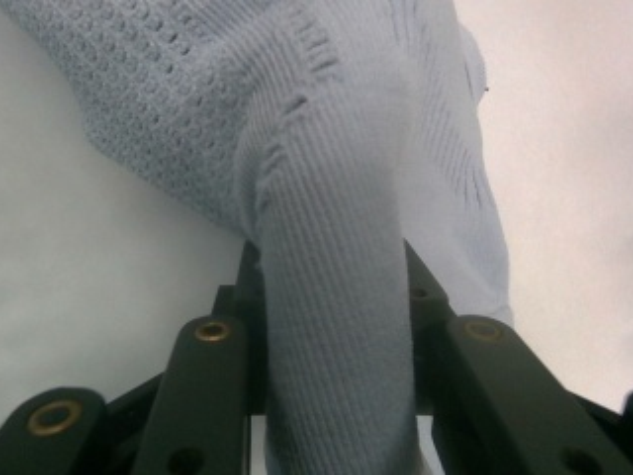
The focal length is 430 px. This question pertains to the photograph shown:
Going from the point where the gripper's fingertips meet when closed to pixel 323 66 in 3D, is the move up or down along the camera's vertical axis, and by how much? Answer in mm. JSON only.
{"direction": "up", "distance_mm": 38}

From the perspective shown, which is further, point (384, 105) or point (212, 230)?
point (212, 230)

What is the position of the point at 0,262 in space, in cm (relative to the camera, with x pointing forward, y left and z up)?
(13.6, 10.7, -0.8)

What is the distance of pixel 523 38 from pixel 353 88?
0.728ft

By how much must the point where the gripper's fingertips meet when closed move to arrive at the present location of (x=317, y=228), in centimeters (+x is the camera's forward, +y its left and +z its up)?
(-4.3, 0.0, 0.9)

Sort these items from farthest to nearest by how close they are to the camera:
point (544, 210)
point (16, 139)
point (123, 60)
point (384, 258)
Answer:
point (544, 210)
point (16, 139)
point (123, 60)
point (384, 258)

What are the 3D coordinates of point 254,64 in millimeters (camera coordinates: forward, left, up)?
(80, 12, 33)

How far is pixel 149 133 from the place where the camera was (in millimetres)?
99

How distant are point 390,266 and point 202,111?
51 millimetres

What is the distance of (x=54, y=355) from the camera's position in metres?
0.141

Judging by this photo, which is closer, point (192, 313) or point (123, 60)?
point (123, 60)

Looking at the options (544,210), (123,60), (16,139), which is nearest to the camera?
(123,60)

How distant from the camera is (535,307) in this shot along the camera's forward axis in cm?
23.5

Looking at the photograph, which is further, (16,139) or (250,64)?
(16,139)

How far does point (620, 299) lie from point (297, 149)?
27.0cm

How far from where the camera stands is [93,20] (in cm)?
9.2

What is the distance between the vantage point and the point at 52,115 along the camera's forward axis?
146mm

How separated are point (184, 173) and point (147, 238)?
0.067 metres

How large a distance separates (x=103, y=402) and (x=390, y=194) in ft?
0.181

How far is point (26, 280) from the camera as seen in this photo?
139 mm

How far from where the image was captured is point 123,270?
5.99 inches

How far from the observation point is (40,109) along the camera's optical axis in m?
0.145

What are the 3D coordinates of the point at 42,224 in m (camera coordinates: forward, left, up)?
(0.142, 0.096, 0.005)

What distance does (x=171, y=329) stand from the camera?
0.517 ft

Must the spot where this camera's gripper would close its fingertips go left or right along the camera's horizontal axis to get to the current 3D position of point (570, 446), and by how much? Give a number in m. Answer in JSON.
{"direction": "right", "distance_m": 0.029}

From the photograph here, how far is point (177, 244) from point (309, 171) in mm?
105

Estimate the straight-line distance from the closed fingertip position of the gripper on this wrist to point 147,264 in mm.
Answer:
76
